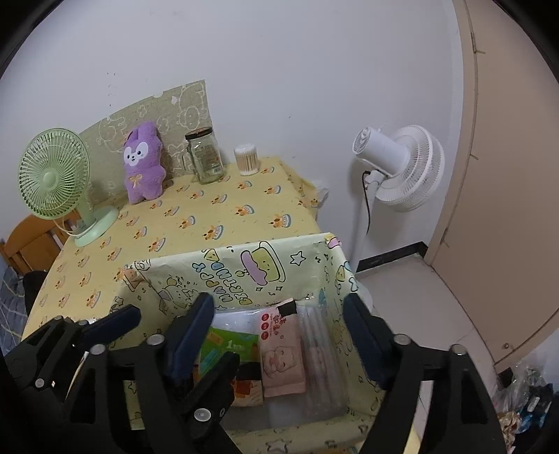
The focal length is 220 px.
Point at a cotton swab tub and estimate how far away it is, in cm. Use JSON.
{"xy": [247, 160], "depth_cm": 51.6}
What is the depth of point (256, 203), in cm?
42.4
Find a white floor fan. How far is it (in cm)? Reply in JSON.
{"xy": [401, 168], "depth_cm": 52.5}
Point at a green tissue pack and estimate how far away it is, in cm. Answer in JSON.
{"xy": [230, 346], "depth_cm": 17.0}
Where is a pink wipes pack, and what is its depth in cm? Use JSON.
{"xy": [281, 356], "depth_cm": 16.8}
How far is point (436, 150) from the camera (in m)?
0.431
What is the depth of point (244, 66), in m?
0.448
